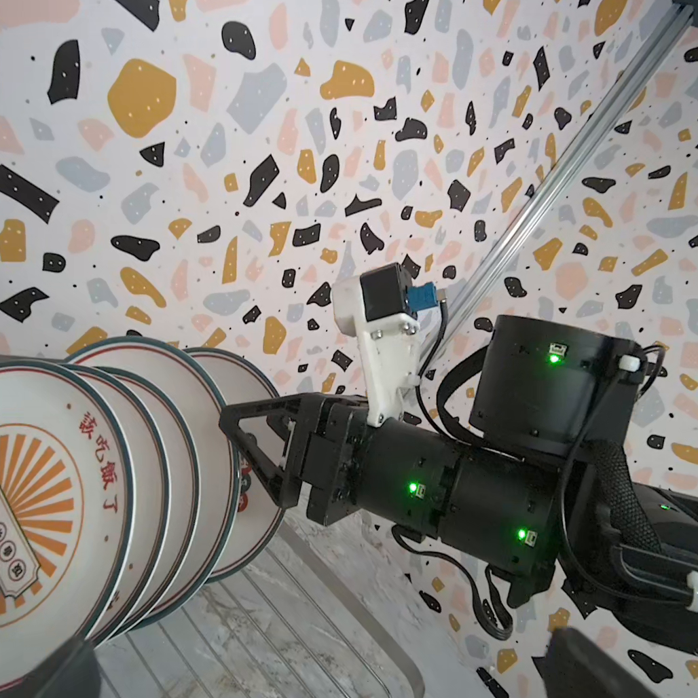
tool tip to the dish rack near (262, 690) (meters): 0.378
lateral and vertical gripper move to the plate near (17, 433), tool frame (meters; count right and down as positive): (-0.189, 0.058)
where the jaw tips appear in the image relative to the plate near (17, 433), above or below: below
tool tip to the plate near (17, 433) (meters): 0.275
